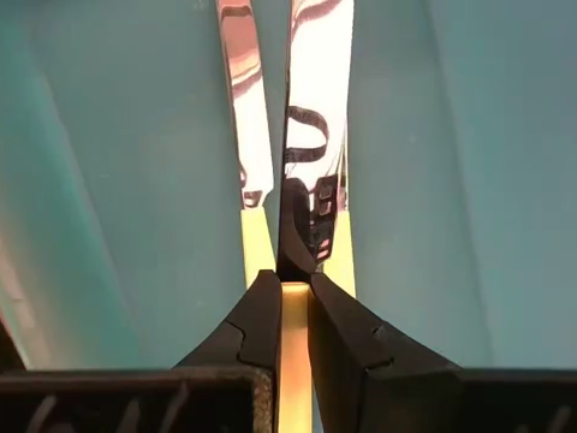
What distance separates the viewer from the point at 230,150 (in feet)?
0.586

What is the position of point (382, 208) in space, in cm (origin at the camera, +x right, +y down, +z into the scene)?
(4.4, -0.4, 18.8)

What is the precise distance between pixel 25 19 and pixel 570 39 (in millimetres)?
236

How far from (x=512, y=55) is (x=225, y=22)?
0.127 m

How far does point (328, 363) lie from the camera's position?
74 mm

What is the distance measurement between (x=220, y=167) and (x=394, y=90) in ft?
0.281

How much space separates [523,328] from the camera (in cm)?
20.6

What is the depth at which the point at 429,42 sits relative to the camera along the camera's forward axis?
0.575 ft

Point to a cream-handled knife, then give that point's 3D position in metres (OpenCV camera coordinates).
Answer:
(316, 110), at (0.007, -0.027, 0.101)

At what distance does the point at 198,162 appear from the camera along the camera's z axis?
0.179 m

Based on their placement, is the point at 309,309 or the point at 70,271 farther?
the point at 70,271

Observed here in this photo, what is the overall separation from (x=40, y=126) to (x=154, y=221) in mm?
66

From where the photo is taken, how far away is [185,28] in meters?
0.168

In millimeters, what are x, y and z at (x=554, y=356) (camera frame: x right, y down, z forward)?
(136, 72, 209)

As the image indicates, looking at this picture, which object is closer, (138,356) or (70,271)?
(70,271)

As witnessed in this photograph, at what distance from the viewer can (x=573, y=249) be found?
0.652 ft

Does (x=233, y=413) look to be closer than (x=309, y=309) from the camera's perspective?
Yes

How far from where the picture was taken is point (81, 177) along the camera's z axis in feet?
0.575
